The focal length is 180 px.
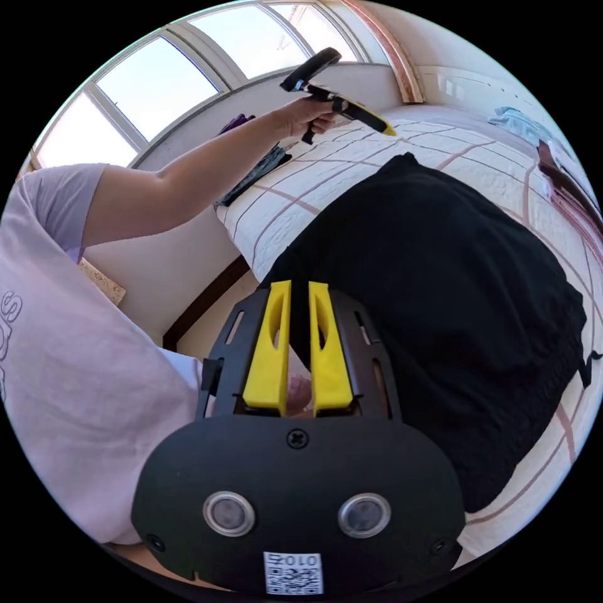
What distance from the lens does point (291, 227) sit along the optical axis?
29.3 cm

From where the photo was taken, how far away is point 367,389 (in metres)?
0.063

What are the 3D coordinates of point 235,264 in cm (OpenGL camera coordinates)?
(-51.6, 35.1, -131.1)

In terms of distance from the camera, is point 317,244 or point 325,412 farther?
point 317,244

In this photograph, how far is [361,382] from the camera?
65 millimetres

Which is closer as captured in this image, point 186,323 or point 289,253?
point 289,253

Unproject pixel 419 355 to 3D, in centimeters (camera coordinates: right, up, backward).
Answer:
(9.7, -3.8, -12.2)

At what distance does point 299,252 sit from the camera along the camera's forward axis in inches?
8.80

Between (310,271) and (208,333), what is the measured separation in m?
1.319

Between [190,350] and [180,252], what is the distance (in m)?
0.792

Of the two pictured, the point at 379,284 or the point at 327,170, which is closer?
the point at 379,284

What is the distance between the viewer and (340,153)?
1.351 ft

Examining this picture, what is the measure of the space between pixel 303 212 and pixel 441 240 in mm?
233

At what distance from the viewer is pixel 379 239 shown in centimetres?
17.7

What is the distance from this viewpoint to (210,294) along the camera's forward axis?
135.3cm

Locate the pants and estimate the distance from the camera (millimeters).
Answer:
(440,282), 130 millimeters

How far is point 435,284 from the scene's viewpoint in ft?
0.434

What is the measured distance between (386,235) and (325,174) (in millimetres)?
294
